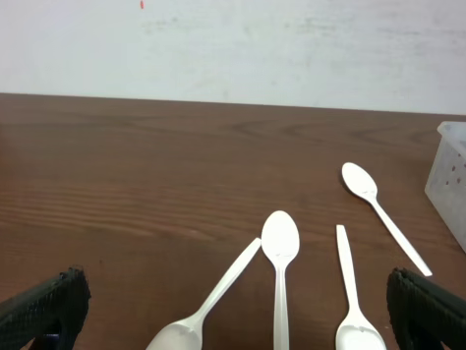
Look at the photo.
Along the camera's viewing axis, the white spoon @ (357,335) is 0.236 meters out.
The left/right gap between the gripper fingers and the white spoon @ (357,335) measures 0.092 meters right.
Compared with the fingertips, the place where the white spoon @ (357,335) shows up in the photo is lower.
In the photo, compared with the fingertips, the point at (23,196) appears higher.
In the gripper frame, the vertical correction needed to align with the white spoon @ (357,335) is 0.140 meters down.
